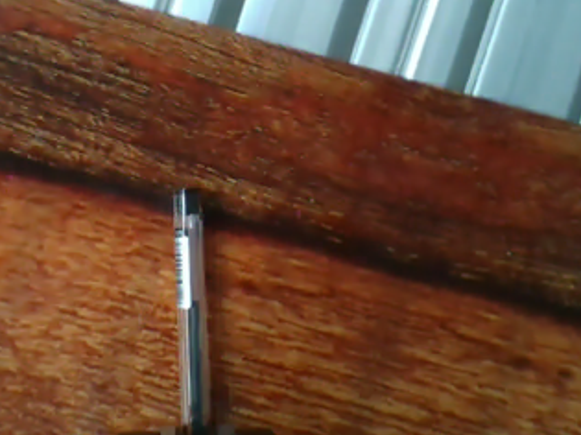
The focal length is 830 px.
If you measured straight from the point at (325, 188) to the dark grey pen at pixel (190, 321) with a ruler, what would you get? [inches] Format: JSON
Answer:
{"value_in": 2.4}
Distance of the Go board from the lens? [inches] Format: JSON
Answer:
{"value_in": null}
